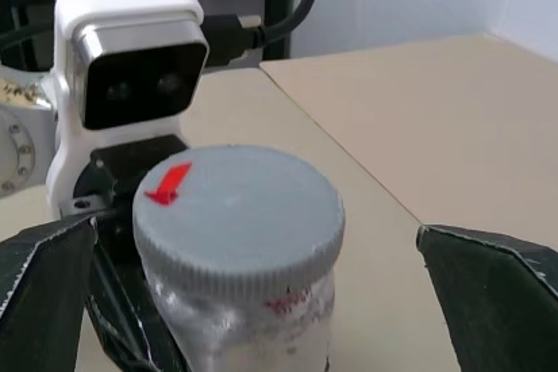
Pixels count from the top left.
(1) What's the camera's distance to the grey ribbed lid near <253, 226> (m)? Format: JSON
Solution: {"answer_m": 0.110}
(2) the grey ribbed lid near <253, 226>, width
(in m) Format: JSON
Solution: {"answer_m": 0.044}
